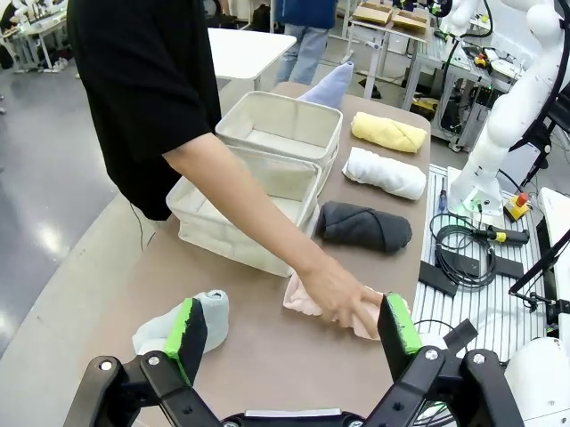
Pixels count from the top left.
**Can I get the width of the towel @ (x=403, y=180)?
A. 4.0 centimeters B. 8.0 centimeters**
B.

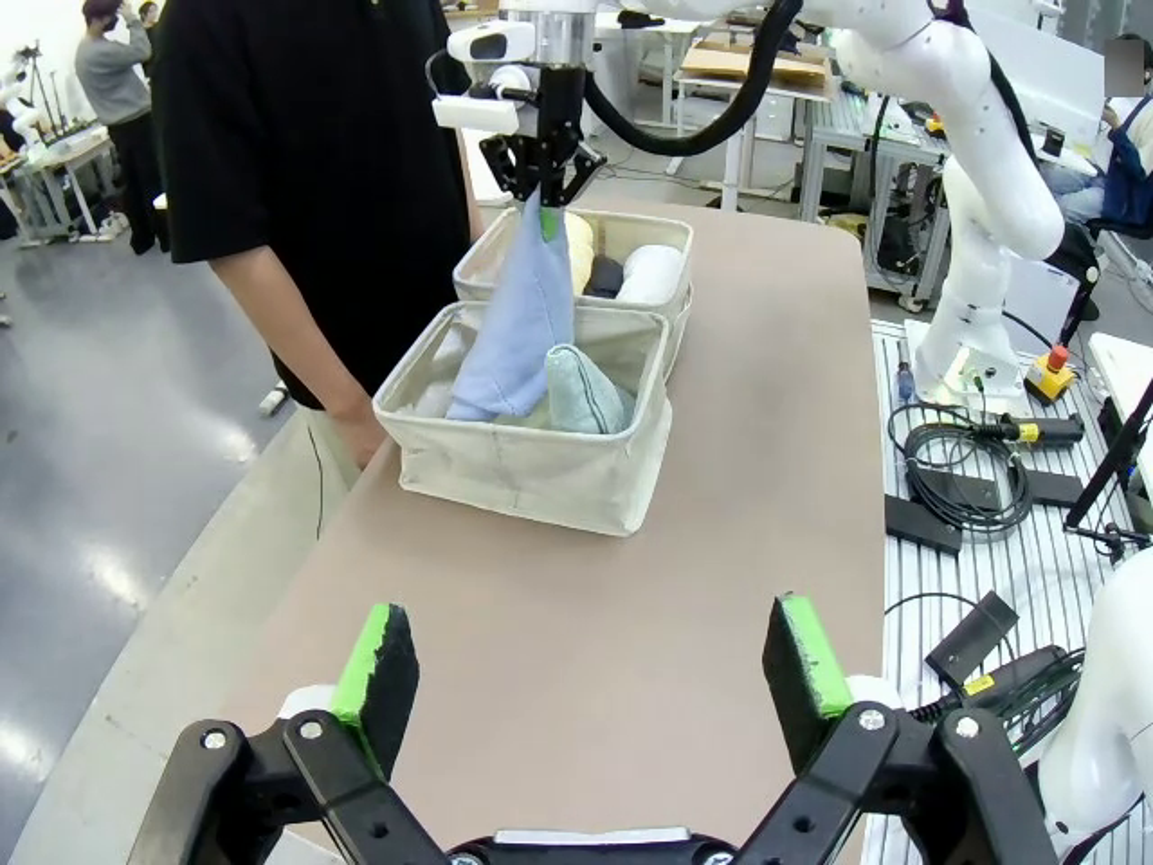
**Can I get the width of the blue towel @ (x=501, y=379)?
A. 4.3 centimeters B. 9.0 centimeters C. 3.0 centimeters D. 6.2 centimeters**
B.

